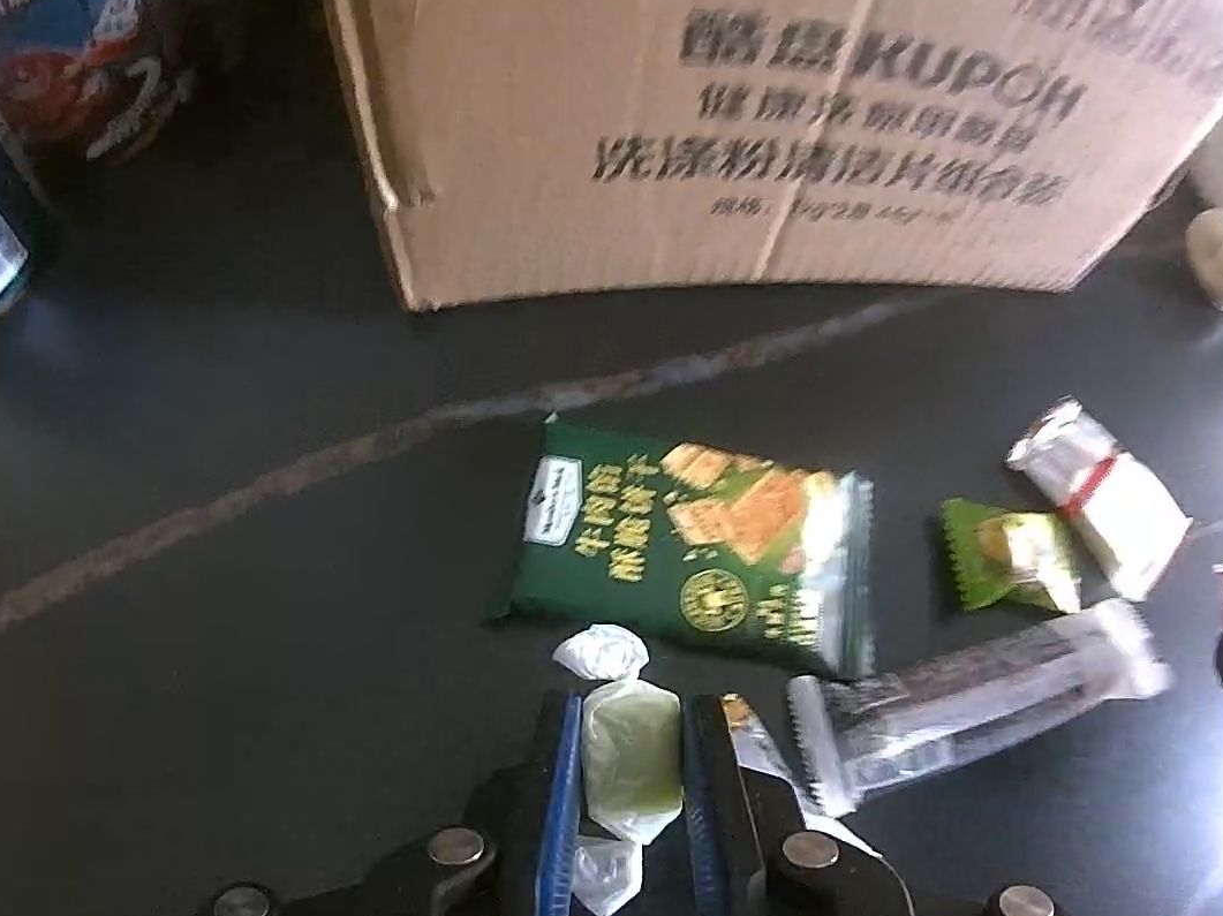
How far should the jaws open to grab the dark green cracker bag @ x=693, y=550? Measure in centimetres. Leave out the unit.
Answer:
5
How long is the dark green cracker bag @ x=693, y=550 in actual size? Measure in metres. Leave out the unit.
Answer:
0.09
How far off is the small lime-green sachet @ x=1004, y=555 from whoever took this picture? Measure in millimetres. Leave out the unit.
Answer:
164
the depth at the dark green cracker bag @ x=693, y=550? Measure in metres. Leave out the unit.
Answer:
0.16
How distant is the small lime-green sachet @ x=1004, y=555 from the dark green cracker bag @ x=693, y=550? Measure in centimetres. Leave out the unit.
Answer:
8
